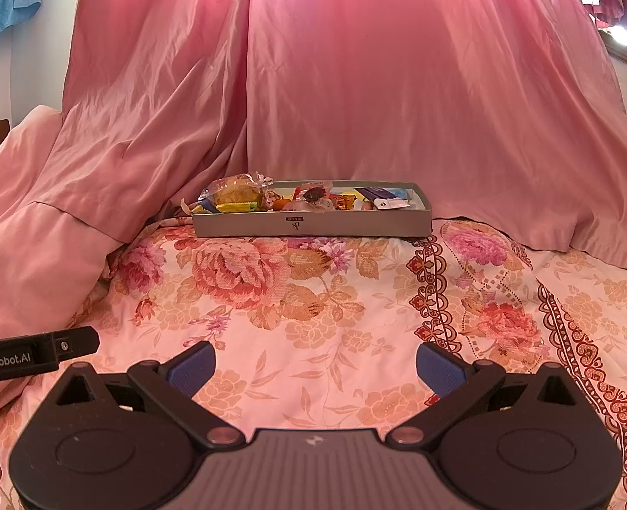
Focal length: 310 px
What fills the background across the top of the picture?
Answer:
It is a large piece of draped pink fabric.
The shallow grey box at (x=313, y=227) from the floral bedspread at (x=313, y=305), distance?
Answer:
They're about 0.102 meters apart.
which is nearer, point (x=260, y=405) or point (x=342, y=217)
Answer:
Point (x=260, y=405) is nearer the lens.
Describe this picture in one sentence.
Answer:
A robot gripper with two open jaws faces a shallow grey box of small wrapped items, which sits on a pink floral cloth in front of a draped pink fabric.
Which of point (x=525, y=63) and point (x=401, y=18) is the camera farther from?
Answer:
Point (x=401, y=18) is the more distant one.
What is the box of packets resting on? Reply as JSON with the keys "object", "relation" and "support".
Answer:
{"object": "box of packets", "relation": "on", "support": "floral cloth"}
